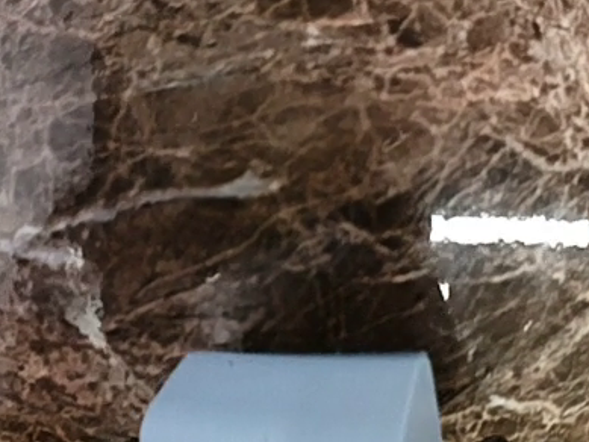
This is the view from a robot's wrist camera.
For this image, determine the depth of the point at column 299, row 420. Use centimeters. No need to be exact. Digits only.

8

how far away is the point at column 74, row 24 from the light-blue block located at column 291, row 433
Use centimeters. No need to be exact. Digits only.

7

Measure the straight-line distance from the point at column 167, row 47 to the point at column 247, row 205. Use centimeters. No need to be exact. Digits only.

3

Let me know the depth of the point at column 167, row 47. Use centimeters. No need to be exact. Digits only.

7

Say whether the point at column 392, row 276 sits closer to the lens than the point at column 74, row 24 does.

no

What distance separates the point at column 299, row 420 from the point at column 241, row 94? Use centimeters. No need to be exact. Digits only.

5

